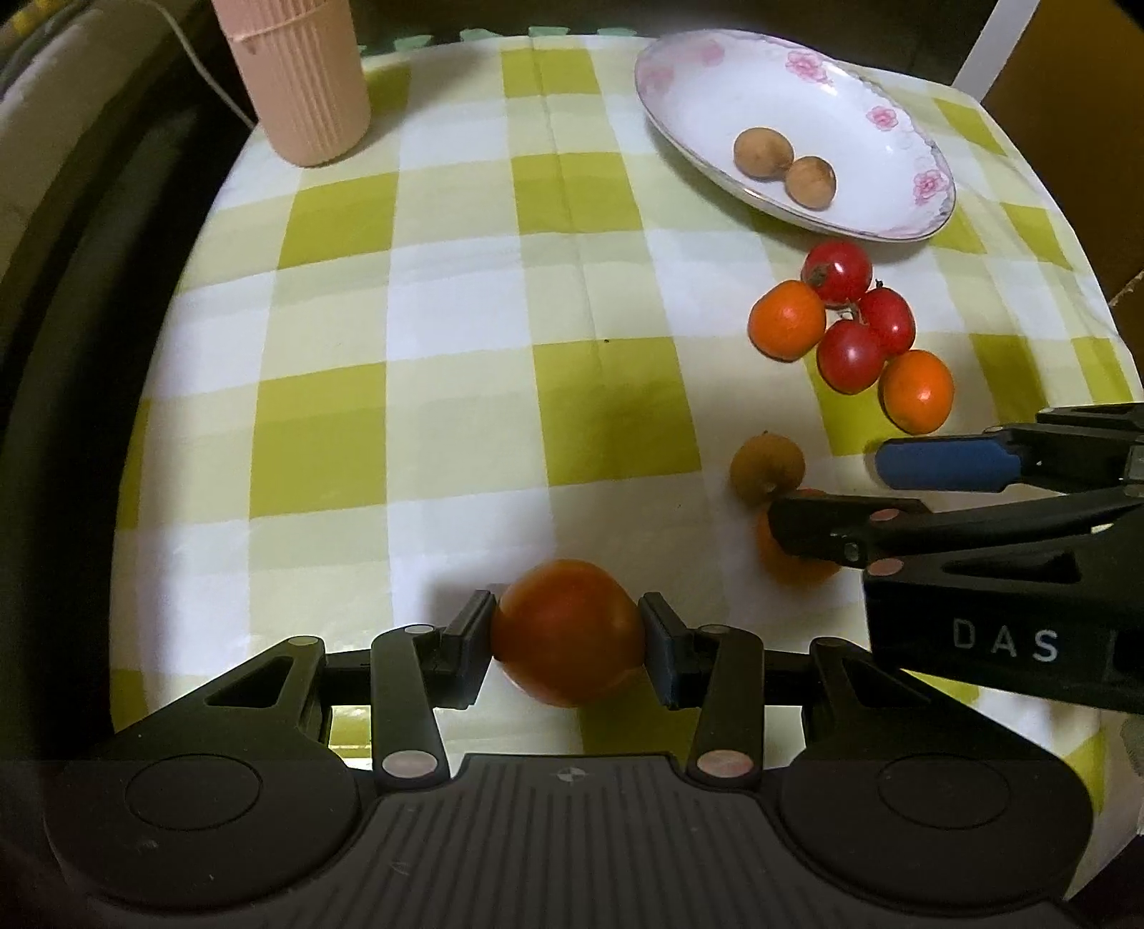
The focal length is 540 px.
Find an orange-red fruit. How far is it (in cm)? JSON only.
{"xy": [569, 633], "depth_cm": 12.2}
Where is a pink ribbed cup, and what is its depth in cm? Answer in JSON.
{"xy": [301, 79], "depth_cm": 16.4}
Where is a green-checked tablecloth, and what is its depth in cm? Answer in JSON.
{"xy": [465, 322], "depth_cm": 19.7}
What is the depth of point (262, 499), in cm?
17.1
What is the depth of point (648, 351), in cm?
19.8
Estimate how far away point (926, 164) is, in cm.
21.1
